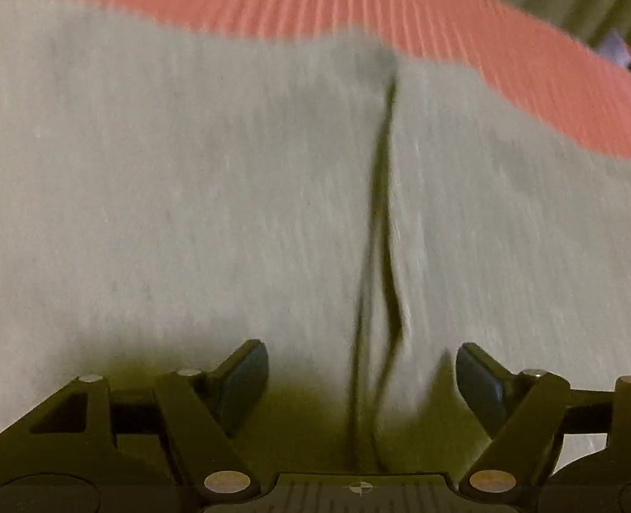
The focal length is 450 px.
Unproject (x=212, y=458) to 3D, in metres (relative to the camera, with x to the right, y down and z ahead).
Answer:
(-0.018, 0.034, 0.072)

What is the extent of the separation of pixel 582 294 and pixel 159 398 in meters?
0.19

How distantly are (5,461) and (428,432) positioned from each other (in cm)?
12.7

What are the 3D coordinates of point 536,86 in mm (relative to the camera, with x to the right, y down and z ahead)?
(195, -153, 354)

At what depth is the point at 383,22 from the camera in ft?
1.10

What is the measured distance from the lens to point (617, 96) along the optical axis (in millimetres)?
422

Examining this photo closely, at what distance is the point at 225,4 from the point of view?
0.955 ft

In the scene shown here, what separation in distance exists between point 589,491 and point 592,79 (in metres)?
0.52

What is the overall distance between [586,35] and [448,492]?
1.61m

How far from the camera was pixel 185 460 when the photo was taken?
70mm

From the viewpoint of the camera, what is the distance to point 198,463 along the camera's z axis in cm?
7.0

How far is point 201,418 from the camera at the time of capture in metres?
0.08

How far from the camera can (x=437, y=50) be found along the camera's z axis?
0.33 metres

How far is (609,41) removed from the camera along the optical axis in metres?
1.14

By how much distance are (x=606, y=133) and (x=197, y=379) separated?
0.42 meters

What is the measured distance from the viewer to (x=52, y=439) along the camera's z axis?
6.8 cm

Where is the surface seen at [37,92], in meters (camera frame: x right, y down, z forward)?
(-0.139, -0.079, 0.184)

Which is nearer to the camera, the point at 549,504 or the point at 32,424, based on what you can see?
the point at 549,504

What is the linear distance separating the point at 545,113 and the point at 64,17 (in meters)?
0.36

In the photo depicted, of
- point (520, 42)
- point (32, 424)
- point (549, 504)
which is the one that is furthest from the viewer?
point (520, 42)

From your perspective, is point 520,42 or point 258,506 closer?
point 258,506

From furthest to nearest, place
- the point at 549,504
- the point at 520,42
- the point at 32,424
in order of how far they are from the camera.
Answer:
the point at 520,42 → the point at 32,424 → the point at 549,504

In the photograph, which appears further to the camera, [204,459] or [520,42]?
[520,42]
